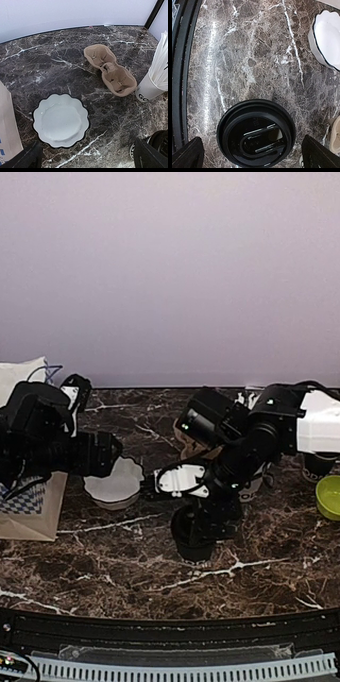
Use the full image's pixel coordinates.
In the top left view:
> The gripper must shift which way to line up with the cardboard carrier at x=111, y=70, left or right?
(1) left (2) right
(2) right
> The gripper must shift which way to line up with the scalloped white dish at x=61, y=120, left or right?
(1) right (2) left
(2) left
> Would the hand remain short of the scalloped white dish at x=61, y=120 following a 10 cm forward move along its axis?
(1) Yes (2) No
(1) Yes
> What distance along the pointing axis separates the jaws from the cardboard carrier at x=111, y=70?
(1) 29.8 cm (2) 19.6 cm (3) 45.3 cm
(1) 29.8 cm
